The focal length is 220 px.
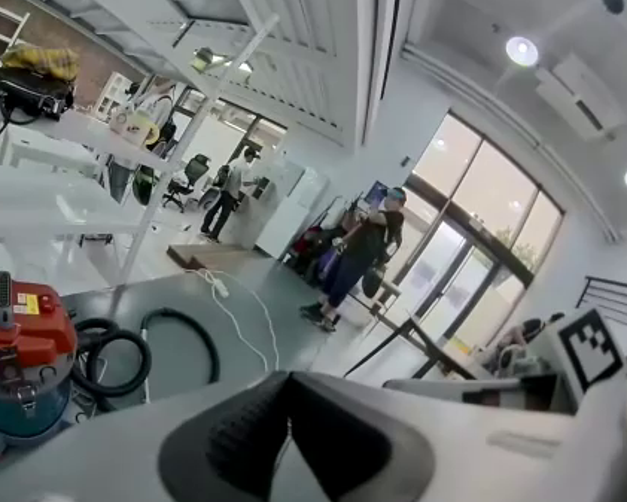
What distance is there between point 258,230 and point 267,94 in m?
2.971

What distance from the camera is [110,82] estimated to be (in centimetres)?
333.5

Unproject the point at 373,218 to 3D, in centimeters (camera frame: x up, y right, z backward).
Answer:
(31.9, 58.0, -217.2)

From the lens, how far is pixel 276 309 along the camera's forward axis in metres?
2.079

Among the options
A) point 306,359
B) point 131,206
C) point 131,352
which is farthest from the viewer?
point 131,206

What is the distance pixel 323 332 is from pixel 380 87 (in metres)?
3.095

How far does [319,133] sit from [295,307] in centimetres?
344.9

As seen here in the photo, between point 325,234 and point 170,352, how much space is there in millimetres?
3041

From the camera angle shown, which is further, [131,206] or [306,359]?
[131,206]

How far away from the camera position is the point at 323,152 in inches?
163.92

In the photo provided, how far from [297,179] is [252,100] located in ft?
7.779

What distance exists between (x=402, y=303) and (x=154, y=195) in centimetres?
446.2

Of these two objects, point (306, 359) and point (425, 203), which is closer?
point (306, 359)

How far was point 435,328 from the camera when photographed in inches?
167.71

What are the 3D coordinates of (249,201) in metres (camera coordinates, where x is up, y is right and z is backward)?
(0.913, -1.156, -3.950)

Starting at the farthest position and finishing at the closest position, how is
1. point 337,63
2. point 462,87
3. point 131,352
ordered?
1. point 462,87
2. point 337,63
3. point 131,352

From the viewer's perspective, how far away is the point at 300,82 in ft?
10.332

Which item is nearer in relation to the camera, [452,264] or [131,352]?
[131,352]

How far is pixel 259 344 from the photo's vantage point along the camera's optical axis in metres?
1.422

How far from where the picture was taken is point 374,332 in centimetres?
361.0

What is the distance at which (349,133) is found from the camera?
134.38 inches

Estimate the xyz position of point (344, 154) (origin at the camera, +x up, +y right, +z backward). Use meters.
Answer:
(1.837, 0.616, -4.125)

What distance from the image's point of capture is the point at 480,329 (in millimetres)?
4109
